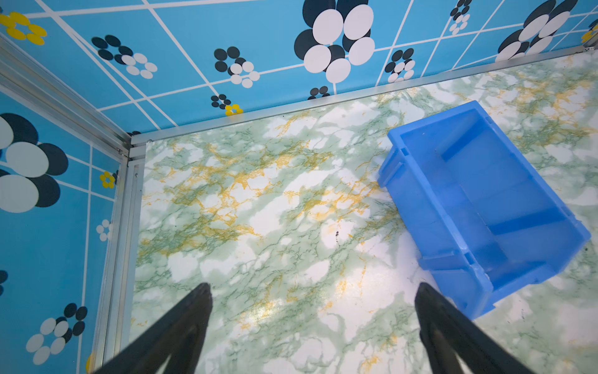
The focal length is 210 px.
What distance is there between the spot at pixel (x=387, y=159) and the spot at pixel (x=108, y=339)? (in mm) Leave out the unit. 506
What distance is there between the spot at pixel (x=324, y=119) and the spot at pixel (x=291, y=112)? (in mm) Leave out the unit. 73
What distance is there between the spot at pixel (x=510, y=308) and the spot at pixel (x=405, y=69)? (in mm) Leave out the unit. 464
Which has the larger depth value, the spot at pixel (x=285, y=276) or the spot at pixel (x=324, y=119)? spot at pixel (x=324, y=119)
